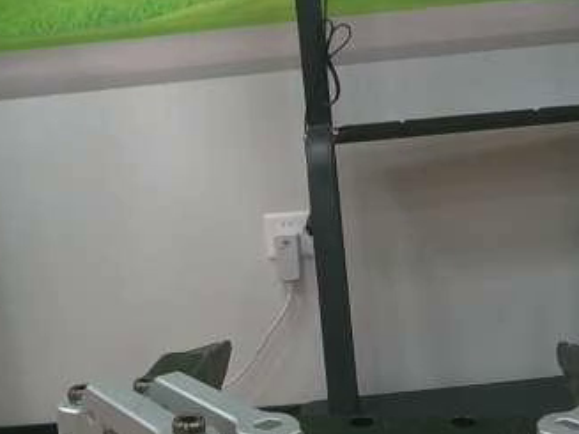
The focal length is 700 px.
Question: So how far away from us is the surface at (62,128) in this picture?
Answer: Depth: 1.31 m.

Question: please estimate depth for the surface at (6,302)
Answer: Maybe 1.38 m.

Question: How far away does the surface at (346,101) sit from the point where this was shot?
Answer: Close to 1.25 m.

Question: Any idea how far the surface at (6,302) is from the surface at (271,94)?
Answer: It's about 0.64 m.

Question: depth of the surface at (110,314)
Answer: It's roughly 1.36 m from the lens.

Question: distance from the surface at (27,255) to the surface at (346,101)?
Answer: About 0.67 m apart.

